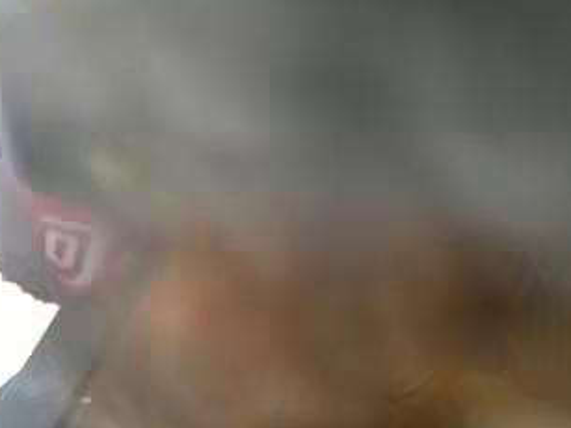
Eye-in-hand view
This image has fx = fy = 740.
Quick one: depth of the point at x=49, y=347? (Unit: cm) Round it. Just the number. 7
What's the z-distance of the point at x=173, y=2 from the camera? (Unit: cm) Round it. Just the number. 8
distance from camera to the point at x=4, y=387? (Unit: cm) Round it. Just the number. 7
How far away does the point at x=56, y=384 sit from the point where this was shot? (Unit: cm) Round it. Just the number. 7
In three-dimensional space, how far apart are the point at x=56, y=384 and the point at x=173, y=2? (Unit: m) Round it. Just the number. 0.04
